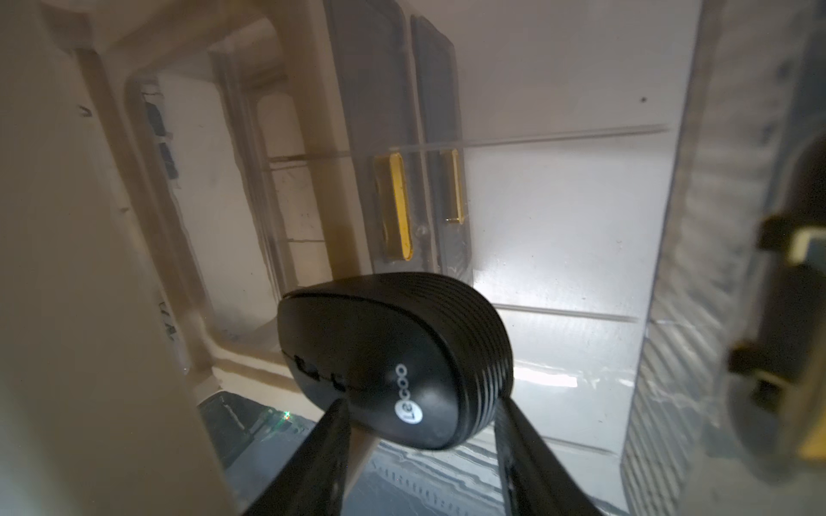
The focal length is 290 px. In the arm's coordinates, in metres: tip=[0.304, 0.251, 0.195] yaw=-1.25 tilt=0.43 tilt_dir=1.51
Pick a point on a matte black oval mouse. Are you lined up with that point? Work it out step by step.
Matte black oval mouse: at (392, 353)
Spot straight below the gripper: (428, 400)
Gap right in the image ≈ -0.015 m
Gap up in the image ≈ 0.012 m
Image right, in the arm's axes = (cos(yaw), sin(yaw)) = (cos(-1.25), sin(-1.25)) = (0.315, -0.949)
Image up, in the arm's axes = (-sin(yaw), cos(yaw)) = (0.949, 0.315)
Move = gap right × image right + gap up × image up = -0.015 × (0.315, -0.949) + 0.012 × (0.949, 0.315) = (0.007, 0.018) m
New position = tip + move = (0.304, 0.251) + (0.007, 0.018) = (0.311, 0.269) m
Length of the move = √(0.007² + 0.018²) = 0.019 m
Lined up (within 0.02 m)? 0.019 < 0.02, so yes
